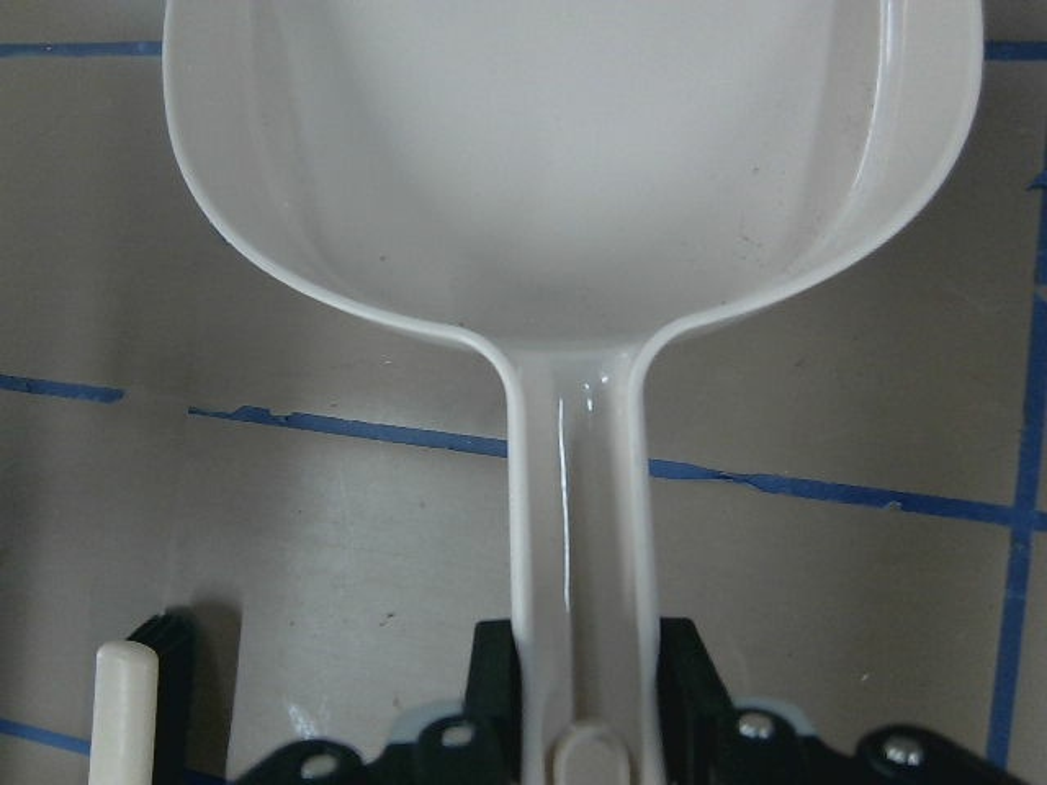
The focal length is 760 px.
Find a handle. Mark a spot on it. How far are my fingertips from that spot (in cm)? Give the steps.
Where the fingertips would meet: pixel (582, 666), depth: about 16.0 cm
Handle: pixel (579, 515), depth: about 16.0 cm
Ahead = object depth - fingertip depth = 16.0 - 16.0 = 0.0 cm
Right of the fingertips: about -0.1 cm
Down from the fingertips: about -3.2 cm
Distance = sqrt(ahead^2 + right^2 + down^2) = sqrt(0.0^2 + (-0.1)^2 + (-3.2)^2) = 3.2 cm
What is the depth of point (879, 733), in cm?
11.0
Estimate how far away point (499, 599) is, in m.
0.433
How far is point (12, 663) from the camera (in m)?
0.508
